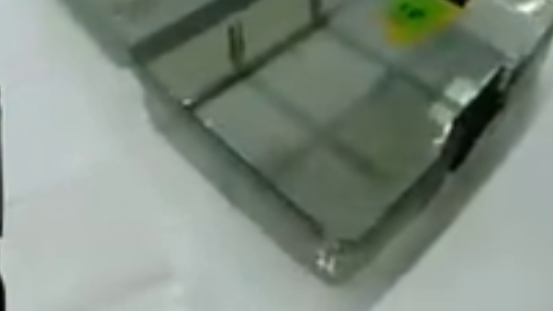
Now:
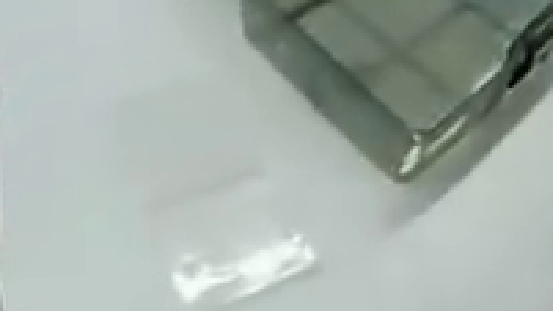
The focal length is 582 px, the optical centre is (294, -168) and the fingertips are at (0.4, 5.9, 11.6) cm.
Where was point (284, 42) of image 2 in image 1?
[187, 135]
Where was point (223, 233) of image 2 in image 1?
out of view
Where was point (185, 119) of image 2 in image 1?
[87, 217]
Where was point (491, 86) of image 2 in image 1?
[432, 169]
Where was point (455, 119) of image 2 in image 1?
[394, 209]
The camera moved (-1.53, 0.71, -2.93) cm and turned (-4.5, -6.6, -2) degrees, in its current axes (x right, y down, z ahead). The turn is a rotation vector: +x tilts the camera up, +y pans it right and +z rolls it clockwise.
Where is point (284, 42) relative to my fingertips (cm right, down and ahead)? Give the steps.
In image 1: (187, 135)
Lens distortion: too large to triangulate
Estimated depth ≈ 22.9 cm
Right of the camera ≈ -0.4 cm
Down from the camera ≈ 8.7 cm
Offset = (right, down, depth) - fingertips = (-0.4, 8.7, 22.9) - (0.4, 5.9, 11.6) = (-0.8, 2.8, 11.3) cm
Between the fingers? no
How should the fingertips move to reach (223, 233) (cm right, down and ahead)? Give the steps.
In image 1: out of view, so can't triangulate
Estimated depth ≈ 18.0 cm
Right of the camera ≈ -2.7 cm
Down from the camera ≈ 15.1 cm
Offset = (right, down, depth) - fingertips = (-2.7, 15.1, 18.0) - (0.4, 5.9, 11.6) = (-3.1, 9.2, 6.4) cm
Between the fingers? no
